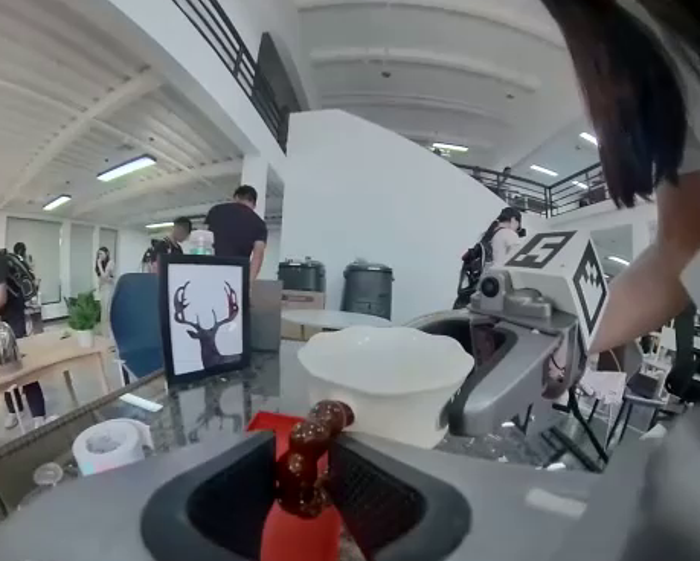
distance from camera to the spot at column 313, row 134: 327 cm
range to the spot at column 115, row 232: 375 cm
the spot at column 282, row 169 camera depth: 320 cm
